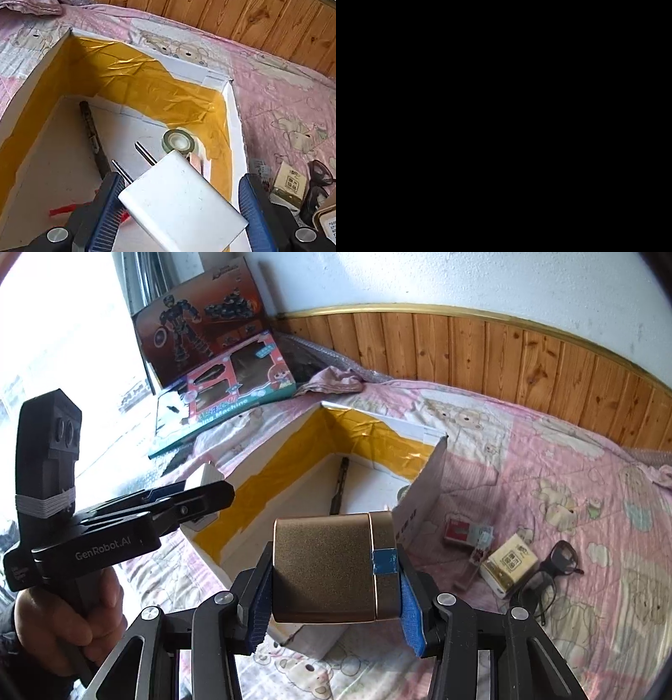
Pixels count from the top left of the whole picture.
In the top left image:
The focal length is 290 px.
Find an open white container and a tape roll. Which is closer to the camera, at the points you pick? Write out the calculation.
Open white container: pixel (236, 124), depth ≈ 31.5 cm
Tape roll: pixel (179, 140), depth ≈ 42.4 cm
Compare the depths: 31.5 < 42.4
Closer to the camera: open white container
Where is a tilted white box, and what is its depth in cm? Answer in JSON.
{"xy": [181, 214], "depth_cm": 9.9}
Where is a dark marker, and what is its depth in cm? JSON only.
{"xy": [94, 138], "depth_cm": 36.7}
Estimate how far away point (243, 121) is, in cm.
52.3
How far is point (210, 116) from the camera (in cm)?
41.4
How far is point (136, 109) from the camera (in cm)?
42.7
